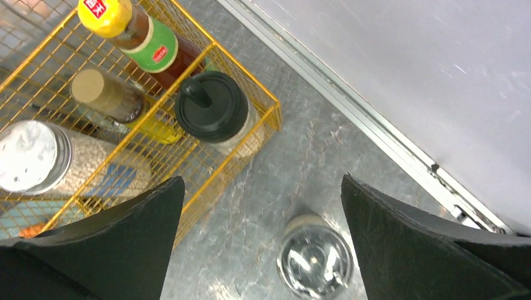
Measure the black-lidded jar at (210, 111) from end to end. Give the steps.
True span ≈ 5.9 cm
Endpoints: (191, 134), (236, 83)
Apparent span = sqrt((236 - 191)^2 + (134 - 83)^2) = 68 px
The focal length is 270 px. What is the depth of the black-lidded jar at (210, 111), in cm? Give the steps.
Depth = focal length * true span / apparent span = 270 * 5.9 / 68 = 23.4 cm
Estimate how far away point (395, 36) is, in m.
0.264
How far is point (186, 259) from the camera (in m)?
0.362
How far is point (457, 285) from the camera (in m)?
0.061
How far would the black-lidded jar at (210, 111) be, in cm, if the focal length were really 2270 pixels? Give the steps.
Depth = focal length * true span / apparent span = 2270 * 5.9 / 68 = 197.0 cm
